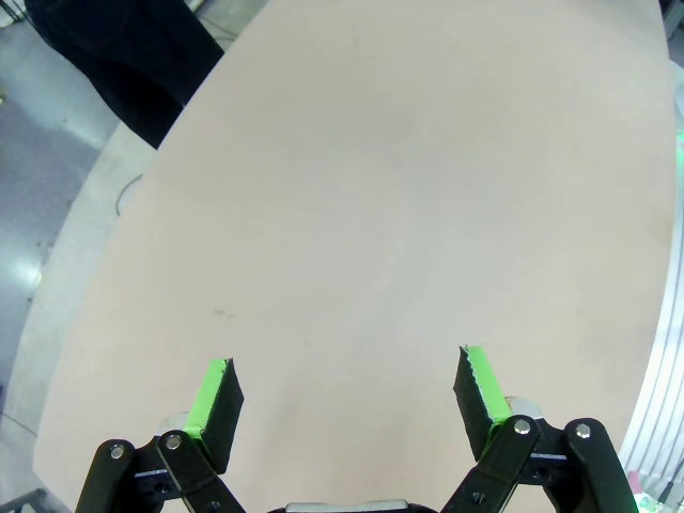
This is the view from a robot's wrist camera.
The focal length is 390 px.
What distance is the spot at (414,15) from the camera at?
Close to 0.460m.

what's the real distance the spot at (82,172) to the spot at (110,221)
They're about 0.397m apart.

What's the distance from my viewpoint to the spot at (82,172)?
Depth: 1.584m.

What's the distance from my viewpoint to the spot at (548,51)?
Around 0.426m.

